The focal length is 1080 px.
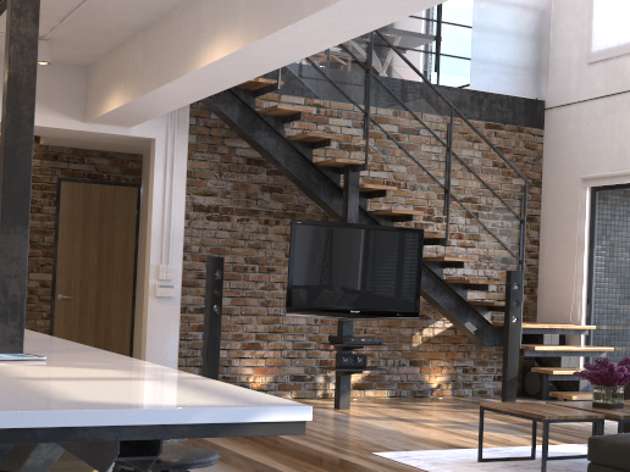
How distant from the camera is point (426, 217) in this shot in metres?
10.1

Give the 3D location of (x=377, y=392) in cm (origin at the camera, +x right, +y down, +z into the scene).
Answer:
(58, 143, 986)

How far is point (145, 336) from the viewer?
8974 millimetres

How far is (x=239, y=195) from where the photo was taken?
9.33m

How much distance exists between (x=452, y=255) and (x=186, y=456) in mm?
6953

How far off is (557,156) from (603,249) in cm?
113

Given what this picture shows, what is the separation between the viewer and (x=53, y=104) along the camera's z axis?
8.69 meters

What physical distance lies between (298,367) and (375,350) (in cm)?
78

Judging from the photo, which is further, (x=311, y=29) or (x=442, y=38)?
(x=442, y=38)

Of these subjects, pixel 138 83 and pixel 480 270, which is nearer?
pixel 138 83

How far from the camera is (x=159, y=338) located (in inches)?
354

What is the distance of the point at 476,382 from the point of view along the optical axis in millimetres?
10311

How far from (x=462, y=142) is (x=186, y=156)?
7.62 feet

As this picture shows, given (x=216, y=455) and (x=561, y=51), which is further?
(x=561, y=51)

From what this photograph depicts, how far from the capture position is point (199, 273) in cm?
916

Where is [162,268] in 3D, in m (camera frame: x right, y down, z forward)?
(-1.24, 0.27, 9.00)

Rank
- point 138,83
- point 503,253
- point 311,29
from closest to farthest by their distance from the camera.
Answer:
1. point 311,29
2. point 138,83
3. point 503,253

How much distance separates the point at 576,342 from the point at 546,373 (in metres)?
0.63

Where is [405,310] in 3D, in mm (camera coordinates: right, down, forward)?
(754, 617, 8916)

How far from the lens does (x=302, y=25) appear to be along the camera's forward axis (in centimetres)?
513

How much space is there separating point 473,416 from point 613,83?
3420mm

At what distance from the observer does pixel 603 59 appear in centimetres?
994

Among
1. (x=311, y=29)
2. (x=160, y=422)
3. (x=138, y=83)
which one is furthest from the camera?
(x=138, y=83)
